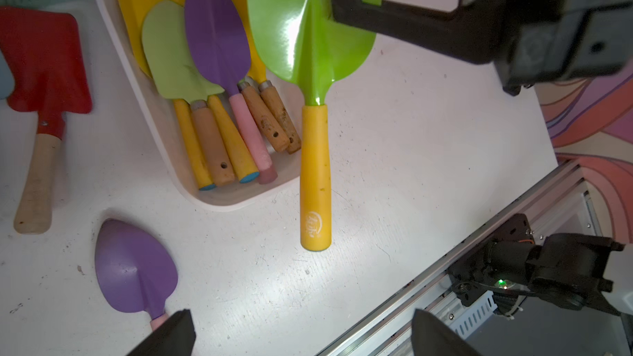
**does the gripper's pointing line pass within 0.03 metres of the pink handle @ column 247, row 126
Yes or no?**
no

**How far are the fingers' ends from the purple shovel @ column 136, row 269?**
about 0.239 metres

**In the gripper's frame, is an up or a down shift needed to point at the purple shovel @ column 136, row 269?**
down

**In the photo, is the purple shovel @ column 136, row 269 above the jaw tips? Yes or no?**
yes

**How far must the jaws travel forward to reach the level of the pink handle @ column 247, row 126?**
about 0.207 metres

